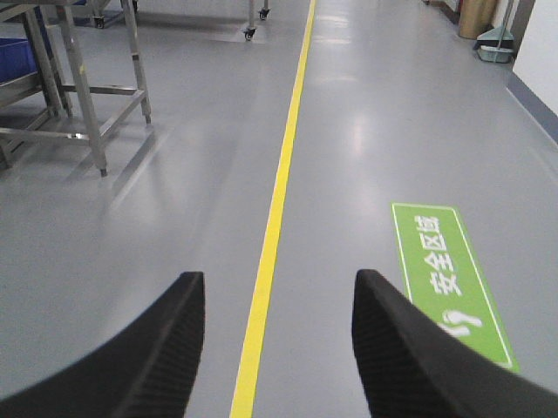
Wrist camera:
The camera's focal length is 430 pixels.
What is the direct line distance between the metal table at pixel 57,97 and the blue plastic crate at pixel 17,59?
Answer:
about 27.9 centimeters
